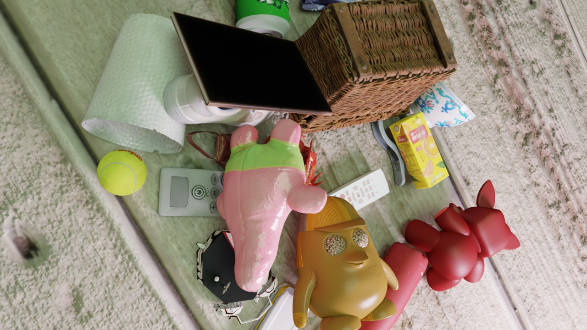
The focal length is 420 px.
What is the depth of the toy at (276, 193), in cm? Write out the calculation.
Opposite edges: (251, 125), (251, 291)
Real size ≈ 23.2 cm
Size in pixels = 291 − 125 = 166 px
Distance = focal length × real size / size in pixels = 420 × 23.2 / 166 = 58.7 cm
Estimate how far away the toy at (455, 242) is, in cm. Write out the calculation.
Opposite edges: (426, 280), (514, 234)
Real size ≈ 19.0 cm
Size in pixels = √((514 − 426)² + (280 − 234)²) = 99 px
Distance = focal length × real size / size in pixels = 420 × 19.0 / 99 = 80.6 cm
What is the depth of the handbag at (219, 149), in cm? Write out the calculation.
Opposite edges: (186, 134), (228, 159)
Real size ≈ 7.4 cm
Size in pixels = √((228 − 186)² + (159 − 134)²) = 49 px
Distance = focal length × real size / size in pixels = 420 × 7.4 / 49 = 63.4 cm
